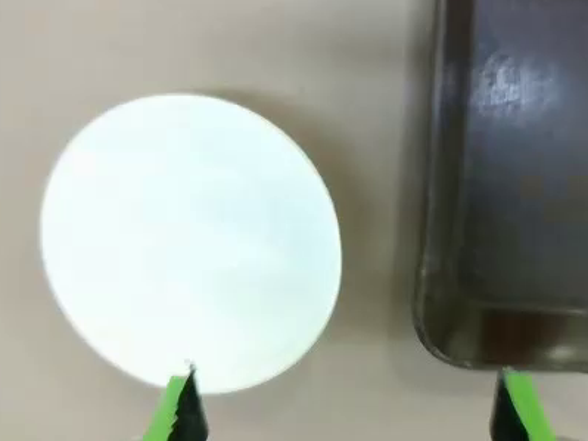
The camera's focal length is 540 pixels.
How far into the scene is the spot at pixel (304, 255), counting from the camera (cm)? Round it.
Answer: ~18 cm
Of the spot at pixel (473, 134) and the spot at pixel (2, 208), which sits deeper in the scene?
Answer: the spot at pixel (2, 208)
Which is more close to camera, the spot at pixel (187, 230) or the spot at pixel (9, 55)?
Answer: the spot at pixel (187, 230)
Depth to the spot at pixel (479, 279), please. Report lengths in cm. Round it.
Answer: ~22 cm
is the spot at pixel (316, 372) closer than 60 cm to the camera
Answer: yes
